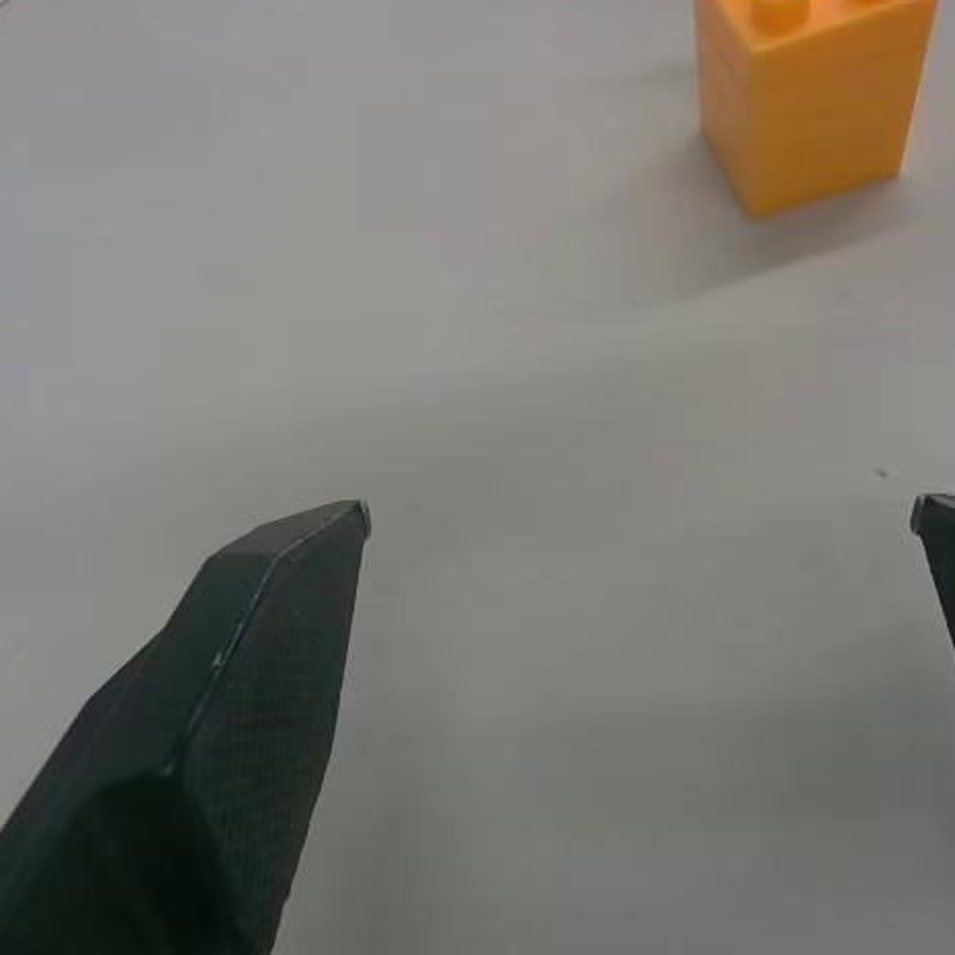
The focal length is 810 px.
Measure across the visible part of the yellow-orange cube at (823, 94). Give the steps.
Physical size ~ 3.9 cm
Edge pixels: (699, 94), (917, 94)
Apparent size = 917 - 699 = 218 px
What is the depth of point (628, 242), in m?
0.15
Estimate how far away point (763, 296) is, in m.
0.14
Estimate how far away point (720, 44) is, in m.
0.14
